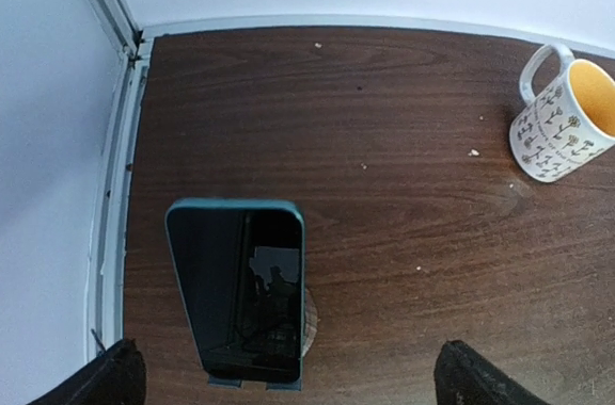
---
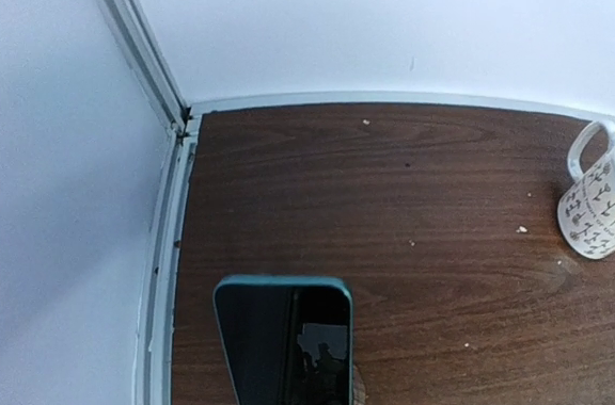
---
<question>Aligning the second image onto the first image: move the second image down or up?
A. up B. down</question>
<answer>A</answer>
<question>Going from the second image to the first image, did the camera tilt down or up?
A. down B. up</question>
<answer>A</answer>
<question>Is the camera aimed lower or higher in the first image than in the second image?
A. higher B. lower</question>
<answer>B</answer>
